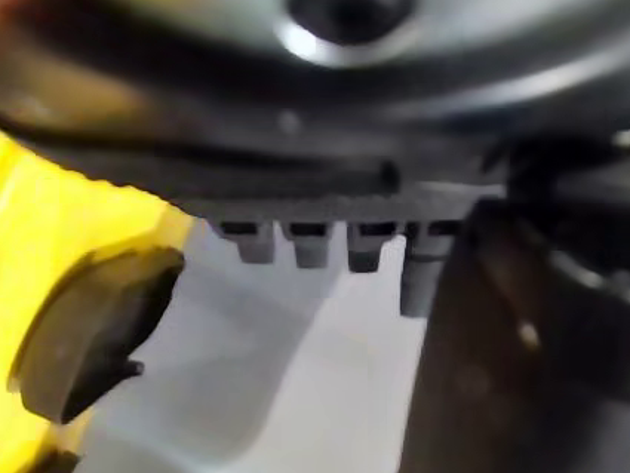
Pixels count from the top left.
Operator: Check if point (317, 246) is closer to camera than point (156, 95). (yes/no)
Robot: no
Operator: From the camera, how far is point (140, 162)?
Robot: 65 millimeters
Operator: Estimate the distance from the camera to point (306, 100).
Robot: 53 millimeters
Operator: What distance separates point (273, 172) from the camera?
Robot: 63 millimeters
